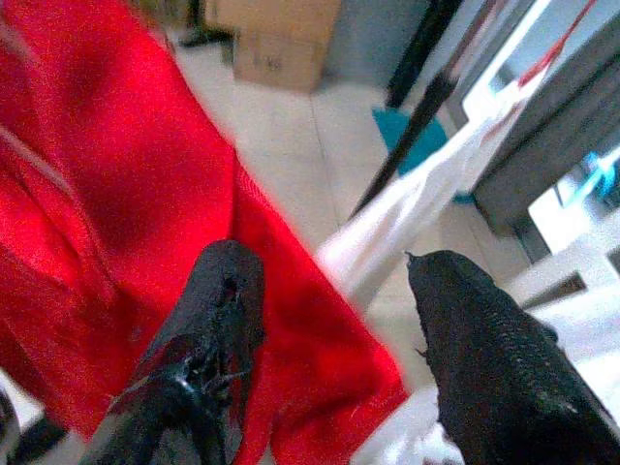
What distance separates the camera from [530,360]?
0.060 m

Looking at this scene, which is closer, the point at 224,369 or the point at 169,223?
the point at 224,369

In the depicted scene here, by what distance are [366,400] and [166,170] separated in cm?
9.1

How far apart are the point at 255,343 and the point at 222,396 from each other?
0.020m

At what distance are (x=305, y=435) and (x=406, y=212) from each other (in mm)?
260

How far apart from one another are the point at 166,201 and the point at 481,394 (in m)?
0.094

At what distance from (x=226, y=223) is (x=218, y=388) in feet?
0.190

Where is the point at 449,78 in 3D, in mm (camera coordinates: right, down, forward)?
(177, -188, 490)

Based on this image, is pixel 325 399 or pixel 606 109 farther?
pixel 606 109

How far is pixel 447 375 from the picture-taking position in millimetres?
78

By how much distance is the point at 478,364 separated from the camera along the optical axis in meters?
0.067

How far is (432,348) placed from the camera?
87 millimetres

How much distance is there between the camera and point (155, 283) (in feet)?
0.388

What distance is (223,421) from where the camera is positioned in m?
0.063

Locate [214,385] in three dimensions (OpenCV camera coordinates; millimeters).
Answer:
(-15, 25, 62)

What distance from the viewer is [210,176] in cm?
11.2

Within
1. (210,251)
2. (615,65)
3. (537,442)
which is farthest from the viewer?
(615,65)

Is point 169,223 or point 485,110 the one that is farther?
point 485,110

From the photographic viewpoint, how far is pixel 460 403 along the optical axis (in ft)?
0.234

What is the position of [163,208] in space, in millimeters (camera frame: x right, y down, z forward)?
(-44, -6, 115)

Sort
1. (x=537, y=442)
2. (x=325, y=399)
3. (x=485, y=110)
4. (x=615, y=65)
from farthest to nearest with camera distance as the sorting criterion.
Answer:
(x=615, y=65) > (x=485, y=110) > (x=325, y=399) > (x=537, y=442)

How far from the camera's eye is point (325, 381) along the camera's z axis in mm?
124
